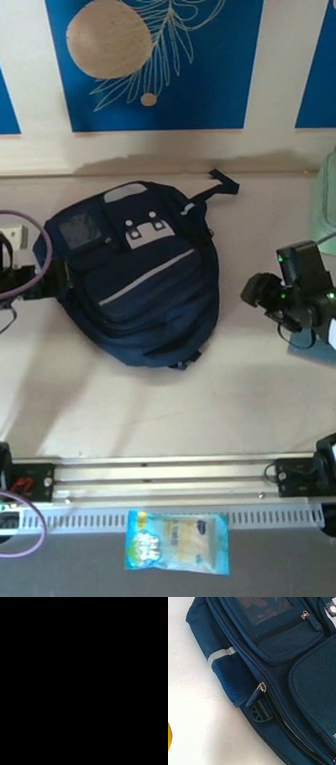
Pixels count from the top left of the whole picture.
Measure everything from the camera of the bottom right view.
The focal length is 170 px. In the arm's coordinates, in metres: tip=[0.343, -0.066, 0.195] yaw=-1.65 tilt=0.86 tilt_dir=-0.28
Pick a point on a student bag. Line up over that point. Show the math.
Student bag: at (290, 647)
Where the gripper would land: (230, 732)
Error right in the picture ≈ 0.073 m
Error up in the picture ≈ 0.112 m
Picture right, in the arm's axes = (cos(yaw), sin(yaw)) = (cos(-1.65), sin(-1.65)) = (-0.079, -0.997)
Picture up, in the arm's axes = (-sin(yaw), cos(yaw)) = (0.997, -0.079)
Move = error right · picture right + error up · picture up = 0.073 · (-0.079, -0.997) + 0.112 · (0.997, -0.079) = (0.106, -0.082) m
New position = tip + move = (0.343, -0.066) + (0.106, -0.082) = (0.449, -0.148) m
Length of the move = √(0.106² + (-0.082)²) = 0.134 m
Lined up before the move (within 0.02 m)? 0.134 ≥ 0.02, so no
